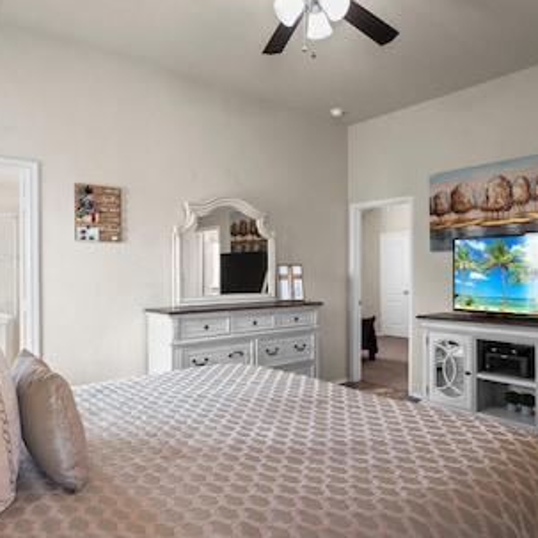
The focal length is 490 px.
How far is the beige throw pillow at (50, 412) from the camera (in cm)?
122.9
